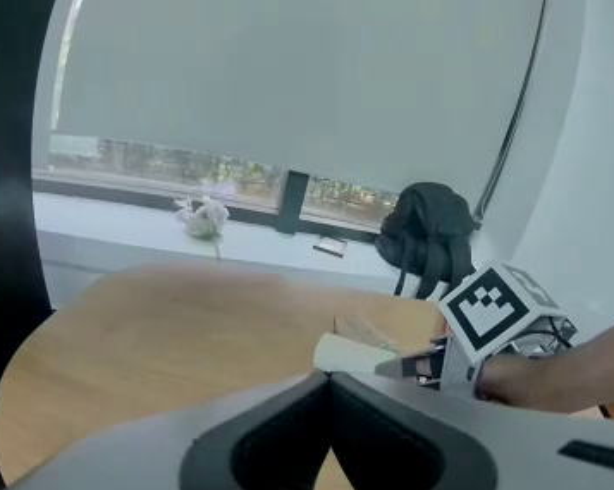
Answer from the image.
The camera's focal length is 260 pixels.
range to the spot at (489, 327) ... 6.5 in
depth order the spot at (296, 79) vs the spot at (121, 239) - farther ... The spot at (296, 79)
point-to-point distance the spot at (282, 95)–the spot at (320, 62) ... 6.2 in
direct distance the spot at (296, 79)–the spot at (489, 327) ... 31.9 in
